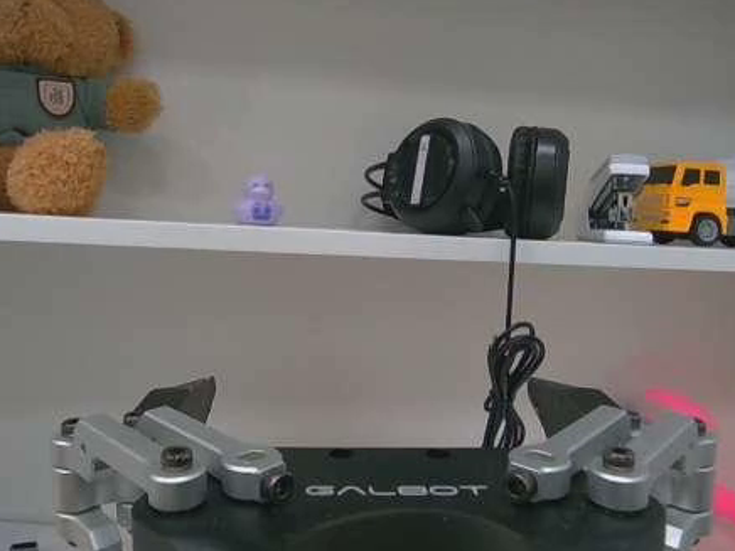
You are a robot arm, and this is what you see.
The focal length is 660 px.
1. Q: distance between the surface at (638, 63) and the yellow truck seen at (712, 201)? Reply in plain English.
Going straight from the surface at (638, 63) to the yellow truck seen at (712, 201) covers 8.6 inches.
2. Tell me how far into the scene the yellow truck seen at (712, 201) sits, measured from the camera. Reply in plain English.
The yellow truck seen at (712, 201) appears at a camera distance of 26.7 inches.
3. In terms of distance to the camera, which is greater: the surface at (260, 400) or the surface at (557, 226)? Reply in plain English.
Of the surface at (260, 400) and the surface at (557, 226), the camera is farther from the surface at (260, 400).
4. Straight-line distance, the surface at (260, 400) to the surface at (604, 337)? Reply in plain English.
The distance of the surface at (260, 400) from the surface at (604, 337) is about 16.4 inches.
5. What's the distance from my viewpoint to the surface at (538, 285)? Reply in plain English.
Seen from the camera, the surface at (538, 285) lies at a depth of 31.0 inches.
